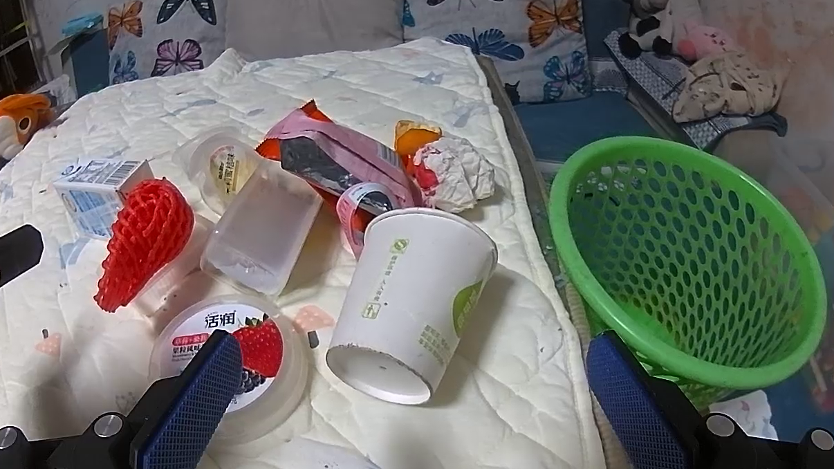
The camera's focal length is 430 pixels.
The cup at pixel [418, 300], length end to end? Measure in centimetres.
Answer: about 10.2 centimetres
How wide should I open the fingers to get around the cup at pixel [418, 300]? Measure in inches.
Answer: about 2.3 inches
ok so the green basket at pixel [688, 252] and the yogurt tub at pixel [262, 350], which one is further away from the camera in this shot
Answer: the green basket
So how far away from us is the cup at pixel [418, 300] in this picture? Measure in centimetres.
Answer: about 18.3 centimetres
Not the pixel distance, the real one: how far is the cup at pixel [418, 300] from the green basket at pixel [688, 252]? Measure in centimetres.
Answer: about 38.1 centimetres
